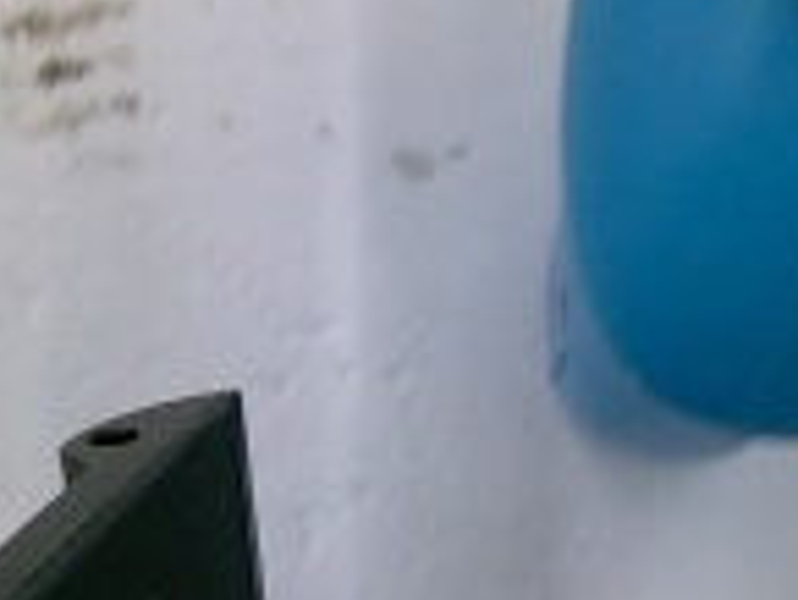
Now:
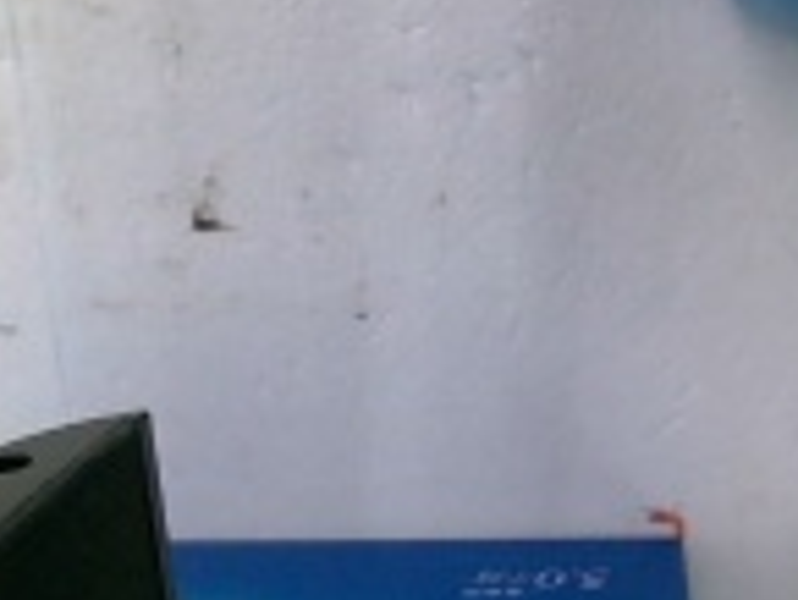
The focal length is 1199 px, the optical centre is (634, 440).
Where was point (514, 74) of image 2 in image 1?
[347, 508]
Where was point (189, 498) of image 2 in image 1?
out of view
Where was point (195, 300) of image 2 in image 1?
out of view
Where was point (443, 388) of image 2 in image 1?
out of view
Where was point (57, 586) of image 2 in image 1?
on the gripper
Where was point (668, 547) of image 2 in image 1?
out of view
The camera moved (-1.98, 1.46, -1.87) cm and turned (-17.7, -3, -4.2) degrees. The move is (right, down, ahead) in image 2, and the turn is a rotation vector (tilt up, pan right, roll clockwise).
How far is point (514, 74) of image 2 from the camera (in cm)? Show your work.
Same point in image 1: (347, 508)
Lens distortion: small
Without the rotation = (347, 508) rotated by (17.7, 3, 4.2) degrees = (414, 113)
Disparity in x = 414 - 514 = -100 px
Pixels from centre = 414 - 634 = -220 px
Depth = (focal length * move right - pixels from centre * move ahead) / disparity = (1199 * (-1.98) - (-220) * (-1.87)) / (-100) = (-2374.02 - 411.4) / (-100) = -2785.42 / (-100) = 27.9 cm
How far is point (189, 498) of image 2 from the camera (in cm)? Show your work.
Same point in image 1: out of view, so can't triangulate
Depth ~ 30.5 cm
